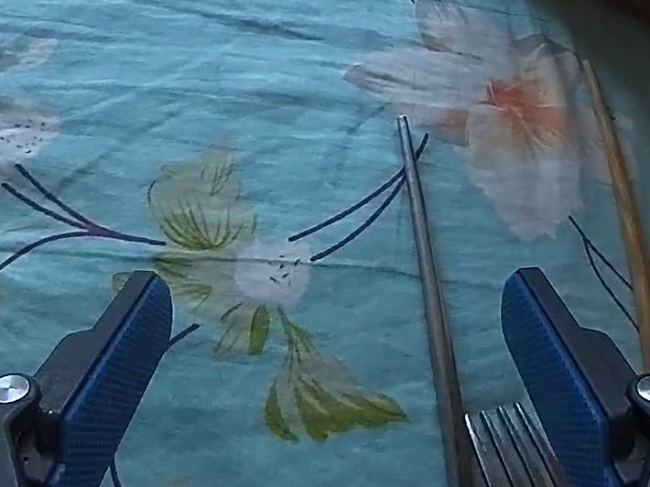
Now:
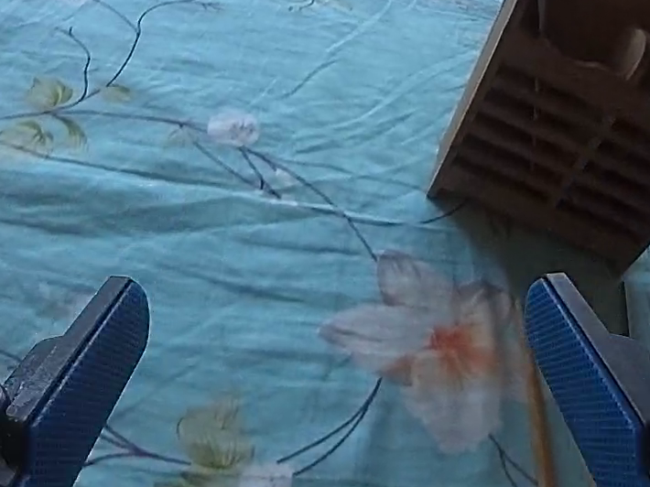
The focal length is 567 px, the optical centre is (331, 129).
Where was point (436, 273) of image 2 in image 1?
[487, 21]
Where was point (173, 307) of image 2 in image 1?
[154, 45]
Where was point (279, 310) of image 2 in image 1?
[292, 47]
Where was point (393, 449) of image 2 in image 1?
[449, 227]
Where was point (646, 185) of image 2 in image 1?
out of view
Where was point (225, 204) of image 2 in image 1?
out of view
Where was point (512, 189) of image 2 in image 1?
out of view
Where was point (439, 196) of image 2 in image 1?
out of view
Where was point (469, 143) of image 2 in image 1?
out of view
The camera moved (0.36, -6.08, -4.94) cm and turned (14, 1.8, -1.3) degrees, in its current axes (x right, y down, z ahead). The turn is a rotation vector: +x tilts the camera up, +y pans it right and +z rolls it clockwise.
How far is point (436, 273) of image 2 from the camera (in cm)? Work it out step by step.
In image 1: (487, 21)
Lens distortion: too large to triangulate
Depth by eye: about 28.1 cm
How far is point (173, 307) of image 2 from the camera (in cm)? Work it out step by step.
In image 1: (154, 45)
Lens distortion: too large to triangulate
Depth by eye: about 22.5 cm
